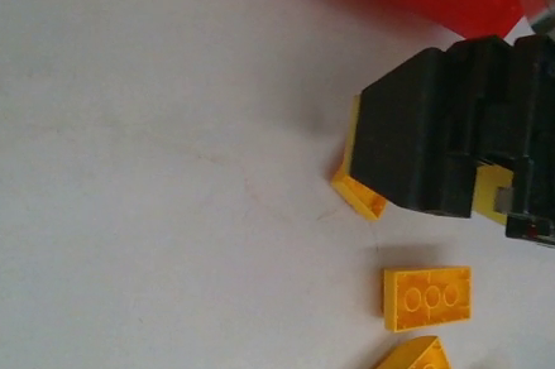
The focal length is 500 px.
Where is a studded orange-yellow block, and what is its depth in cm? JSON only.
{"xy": [421, 297], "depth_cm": 27.1}
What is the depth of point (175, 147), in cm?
20.9
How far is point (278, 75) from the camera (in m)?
0.240
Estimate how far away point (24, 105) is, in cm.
17.6
